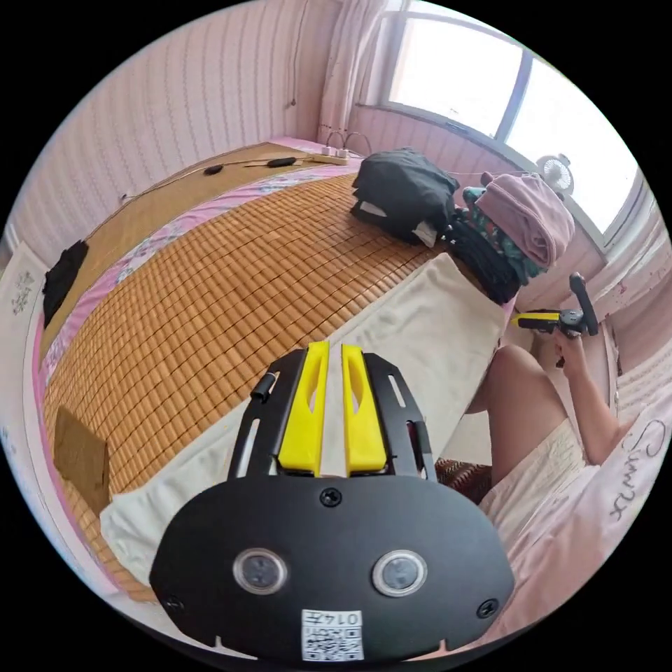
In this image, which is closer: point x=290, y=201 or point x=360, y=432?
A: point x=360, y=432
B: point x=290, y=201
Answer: A: point x=360, y=432
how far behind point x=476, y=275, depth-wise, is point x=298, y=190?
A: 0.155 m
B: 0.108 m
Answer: A: 0.155 m
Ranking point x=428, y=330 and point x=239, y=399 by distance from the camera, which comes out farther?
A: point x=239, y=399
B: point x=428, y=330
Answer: B: point x=428, y=330
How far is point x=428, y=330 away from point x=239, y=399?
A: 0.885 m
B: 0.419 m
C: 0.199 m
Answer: B: 0.419 m
